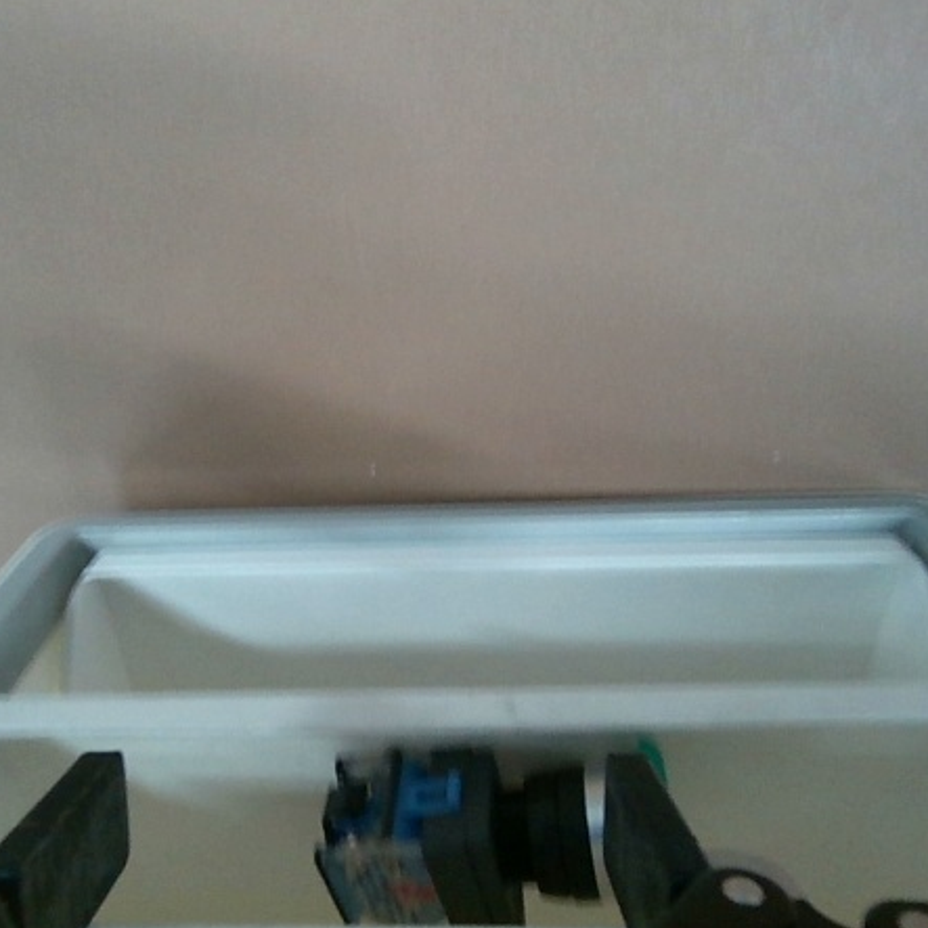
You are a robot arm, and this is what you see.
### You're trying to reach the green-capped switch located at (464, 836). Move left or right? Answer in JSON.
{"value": "right"}

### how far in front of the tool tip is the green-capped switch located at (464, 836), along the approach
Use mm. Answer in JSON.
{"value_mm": 6}

